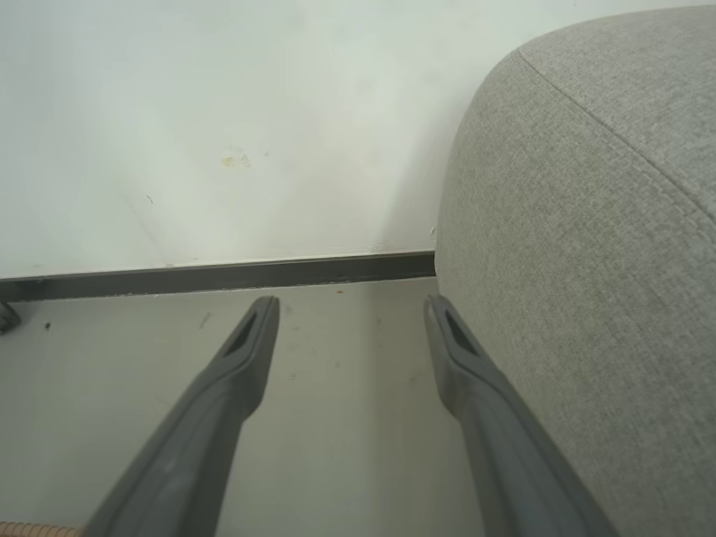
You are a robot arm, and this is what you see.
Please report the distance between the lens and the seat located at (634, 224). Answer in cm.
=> The camera is 12.6 cm from the seat located at (634, 224).
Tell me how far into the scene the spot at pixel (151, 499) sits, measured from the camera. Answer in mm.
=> I'd say 53 mm.
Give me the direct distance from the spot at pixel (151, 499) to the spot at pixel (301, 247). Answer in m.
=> Roughly 0.469 m in a straight line.
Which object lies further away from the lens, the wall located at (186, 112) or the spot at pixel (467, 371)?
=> It's the wall located at (186, 112).
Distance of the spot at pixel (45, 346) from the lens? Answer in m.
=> I'd say 0.527 m.
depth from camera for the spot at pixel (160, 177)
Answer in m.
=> Estimated at 0.449 m.
